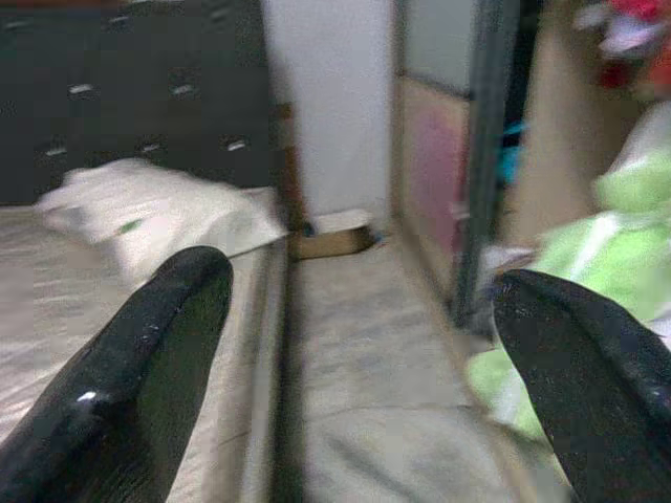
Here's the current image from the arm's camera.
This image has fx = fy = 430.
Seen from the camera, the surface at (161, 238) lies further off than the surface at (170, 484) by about 813 mm.
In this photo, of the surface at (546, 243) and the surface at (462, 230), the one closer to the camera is the surface at (546, 243).
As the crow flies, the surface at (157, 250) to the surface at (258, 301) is 232 mm.
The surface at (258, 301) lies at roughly 872 mm from the camera.
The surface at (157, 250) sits 876 mm from the camera.
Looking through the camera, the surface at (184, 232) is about 912 mm away.
